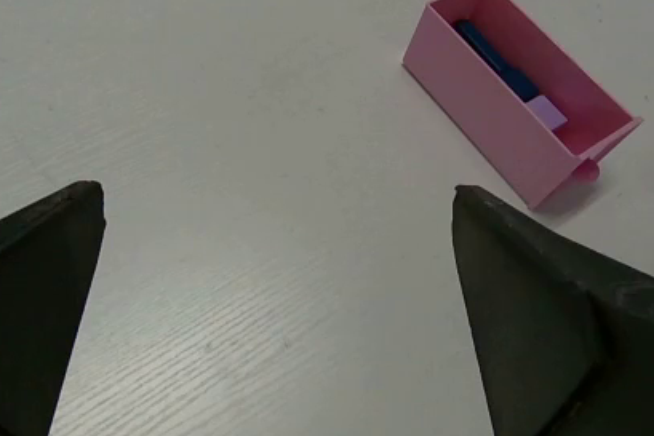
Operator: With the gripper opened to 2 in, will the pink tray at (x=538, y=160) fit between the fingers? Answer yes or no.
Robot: No
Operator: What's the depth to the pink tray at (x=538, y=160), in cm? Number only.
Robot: 45
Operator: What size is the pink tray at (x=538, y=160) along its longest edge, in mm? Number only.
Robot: 179
